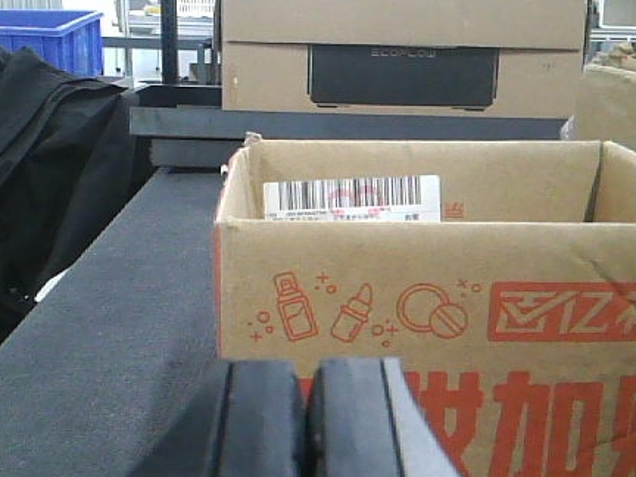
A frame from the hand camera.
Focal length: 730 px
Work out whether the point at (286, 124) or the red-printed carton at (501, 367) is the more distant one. the point at (286, 124)
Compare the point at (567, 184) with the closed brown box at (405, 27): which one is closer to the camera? the point at (567, 184)
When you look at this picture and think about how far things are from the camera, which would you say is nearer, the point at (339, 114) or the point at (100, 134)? the point at (339, 114)
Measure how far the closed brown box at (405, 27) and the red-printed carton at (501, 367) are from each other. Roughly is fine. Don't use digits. seven hundred eight millimetres
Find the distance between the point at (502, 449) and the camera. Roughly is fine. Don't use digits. two hundred eighty-one millimetres
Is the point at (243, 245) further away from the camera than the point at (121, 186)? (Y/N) N
